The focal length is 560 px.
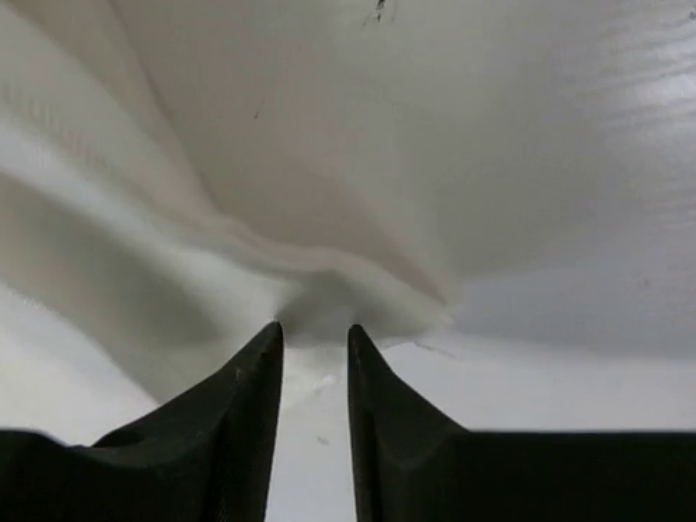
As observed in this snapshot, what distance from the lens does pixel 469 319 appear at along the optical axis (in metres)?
0.149

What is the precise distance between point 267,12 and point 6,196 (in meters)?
0.092

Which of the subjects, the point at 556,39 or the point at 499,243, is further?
the point at 499,243

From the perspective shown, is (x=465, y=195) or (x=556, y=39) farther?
(x=465, y=195)

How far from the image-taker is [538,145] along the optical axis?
0.112 metres

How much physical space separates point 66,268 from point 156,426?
0.100 meters

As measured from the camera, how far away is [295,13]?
0.343 ft

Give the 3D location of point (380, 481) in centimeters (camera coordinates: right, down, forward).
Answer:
(0.4, 2.7, 6.8)

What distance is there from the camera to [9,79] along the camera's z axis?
119mm

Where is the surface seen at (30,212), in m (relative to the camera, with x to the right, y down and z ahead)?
(-0.086, -0.013, 0.149)

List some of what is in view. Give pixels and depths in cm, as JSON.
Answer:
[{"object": "clothing", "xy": [80, 140], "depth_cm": 12.7}]

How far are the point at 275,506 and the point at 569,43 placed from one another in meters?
0.231

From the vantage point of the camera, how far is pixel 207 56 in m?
0.114

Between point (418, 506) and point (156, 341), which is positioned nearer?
point (418, 506)

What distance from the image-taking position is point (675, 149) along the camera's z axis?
0.107m

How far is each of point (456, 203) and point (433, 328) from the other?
0.139 feet

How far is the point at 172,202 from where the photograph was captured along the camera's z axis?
136mm

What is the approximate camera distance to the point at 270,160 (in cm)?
12.8
